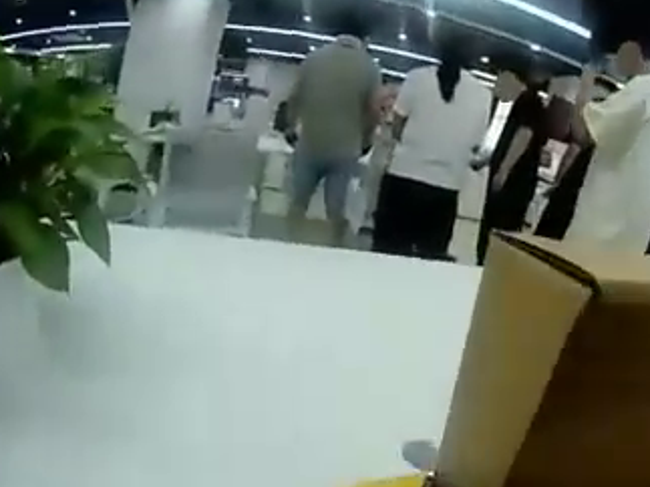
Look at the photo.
> How much further from the camera does the point at (409,19) appear to be than the point at (347,254)?
4.10 m.
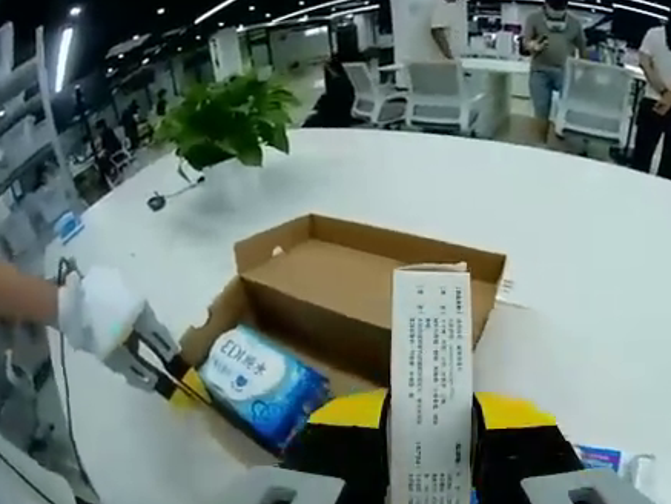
> How much further from the camera does the point at (487,25) appear to be than the point at (625,369)?
3.86 m.
